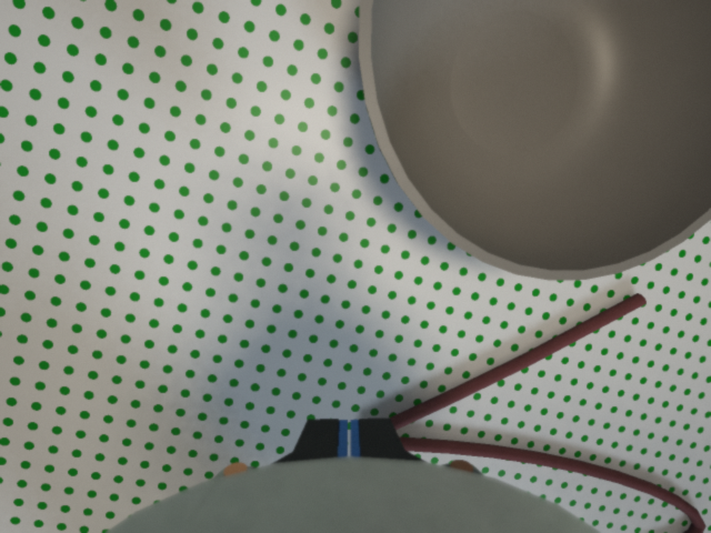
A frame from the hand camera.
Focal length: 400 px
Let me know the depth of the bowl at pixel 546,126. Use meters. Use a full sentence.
From where the picture was taken, the bowl at pixel 546,126 is about 0.147 m away.
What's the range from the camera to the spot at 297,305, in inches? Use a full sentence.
In this image, the depth of the spot at 297,305 is roughly 6.0 in.
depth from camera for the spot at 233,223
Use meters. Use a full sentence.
The range from the camera to the spot at 233,223 is 0.143 m.
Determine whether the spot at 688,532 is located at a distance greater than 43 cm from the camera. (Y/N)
N
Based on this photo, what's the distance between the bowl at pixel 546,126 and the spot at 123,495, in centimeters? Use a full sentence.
The Euclidean distance from the bowl at pixel 546,126 to the spot at 123,495 measures 21.9 cm.
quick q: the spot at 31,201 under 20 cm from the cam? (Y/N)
Y
